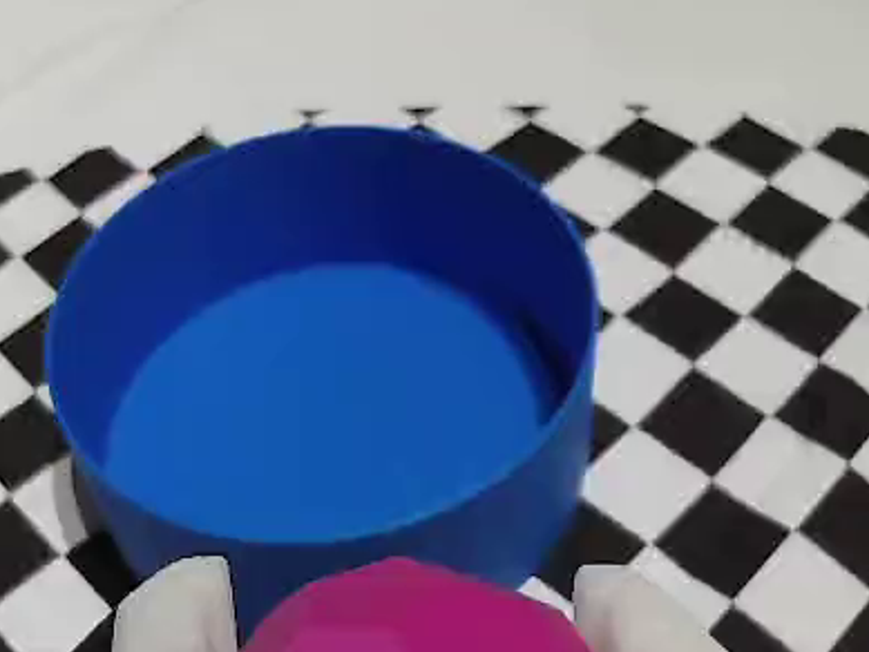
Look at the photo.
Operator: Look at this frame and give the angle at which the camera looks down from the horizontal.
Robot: roughly 48°
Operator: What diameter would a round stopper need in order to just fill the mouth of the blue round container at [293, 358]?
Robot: roughly 9.8 cm
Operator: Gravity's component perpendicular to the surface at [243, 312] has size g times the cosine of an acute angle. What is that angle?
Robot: roughly 2°
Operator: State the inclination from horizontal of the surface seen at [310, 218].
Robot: roughly 89°
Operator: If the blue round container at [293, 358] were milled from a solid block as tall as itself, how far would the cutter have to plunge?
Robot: roughly 4.0 cm
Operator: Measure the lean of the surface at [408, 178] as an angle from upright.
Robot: roughly 2°
